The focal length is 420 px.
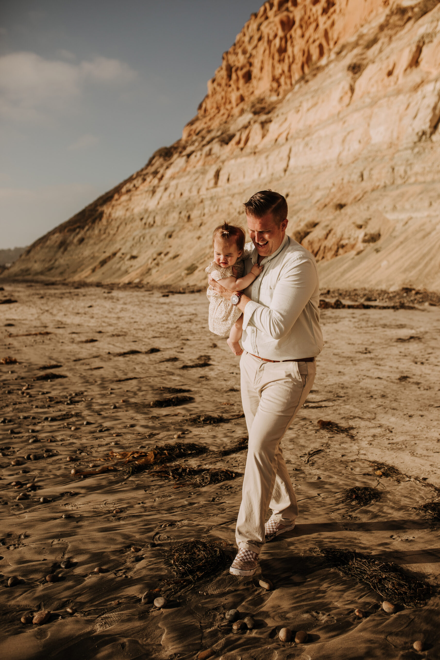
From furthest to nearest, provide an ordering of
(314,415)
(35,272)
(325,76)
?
1. (35,272)
2. (325,76)
3. (314,415)

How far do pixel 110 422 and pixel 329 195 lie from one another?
28177mm

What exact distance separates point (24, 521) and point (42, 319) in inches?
562

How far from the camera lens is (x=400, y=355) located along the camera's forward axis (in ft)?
31.7

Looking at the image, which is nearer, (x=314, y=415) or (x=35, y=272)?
(x=314, y=415)

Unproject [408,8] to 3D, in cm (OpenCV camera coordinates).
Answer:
(1399, -2393, 3123)

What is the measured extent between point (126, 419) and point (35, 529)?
303cm

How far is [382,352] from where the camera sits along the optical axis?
393 inches

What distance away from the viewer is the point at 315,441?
5527 millimetres

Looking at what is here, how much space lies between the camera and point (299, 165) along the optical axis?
112 ft

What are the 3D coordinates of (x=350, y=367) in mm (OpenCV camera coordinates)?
(2796, 806, 8969)

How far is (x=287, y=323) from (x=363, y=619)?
71.7 inches

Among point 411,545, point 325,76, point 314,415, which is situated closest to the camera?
point 411,545

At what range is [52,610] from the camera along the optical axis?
100.0 inches

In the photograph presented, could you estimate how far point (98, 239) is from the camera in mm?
60969

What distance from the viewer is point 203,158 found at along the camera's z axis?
46.3 meters

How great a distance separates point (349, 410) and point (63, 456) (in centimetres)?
423

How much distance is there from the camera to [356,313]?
14805mm

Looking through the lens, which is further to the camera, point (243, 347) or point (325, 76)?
point (325, 76)

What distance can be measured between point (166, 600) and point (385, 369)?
284 inches

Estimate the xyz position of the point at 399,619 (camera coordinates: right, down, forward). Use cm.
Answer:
(107, 172, 250)

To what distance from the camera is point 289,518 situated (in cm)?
336

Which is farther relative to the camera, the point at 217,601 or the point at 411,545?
the point at 411,545
